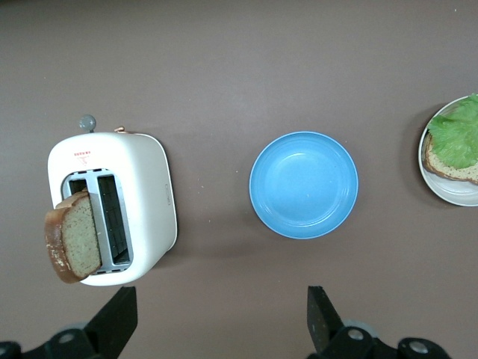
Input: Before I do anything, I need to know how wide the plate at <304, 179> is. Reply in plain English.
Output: 198 millimeters or so.
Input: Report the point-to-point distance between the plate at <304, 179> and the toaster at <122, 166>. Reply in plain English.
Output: roughly 319 millimeters
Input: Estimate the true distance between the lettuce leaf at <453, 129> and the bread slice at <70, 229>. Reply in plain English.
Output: approx 618 millimeters
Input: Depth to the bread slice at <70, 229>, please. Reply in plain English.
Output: 356 millimeters, roughly.
